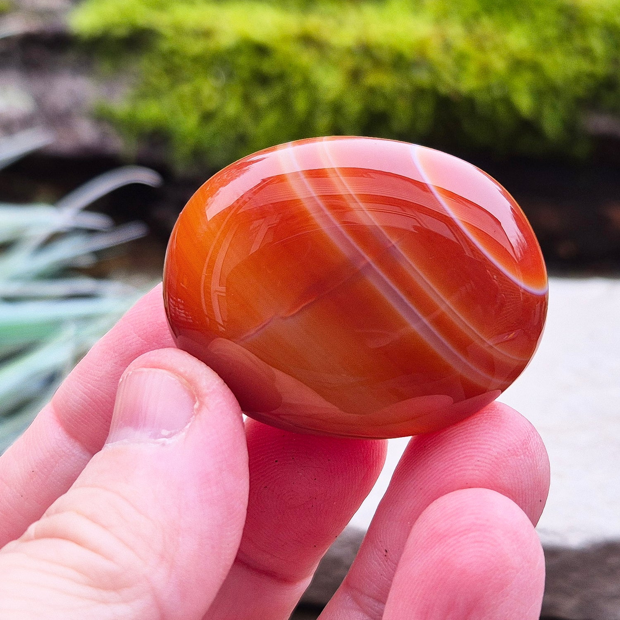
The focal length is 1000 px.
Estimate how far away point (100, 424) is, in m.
0.172
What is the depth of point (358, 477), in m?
0.164
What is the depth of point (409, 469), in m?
0.154
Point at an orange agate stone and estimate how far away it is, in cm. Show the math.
Pixel: (356, 286)
Edge pixels: (167, 267), (545, 304)
Size in pixels = sqrt((545 - 167)**2 + (304 - 267)**2) = 380 px
Physical size ~ 5.1 cm
Depth = focal length * physical size / size in pixels = 1000 * 5.1 / 380 = 13.4 cm
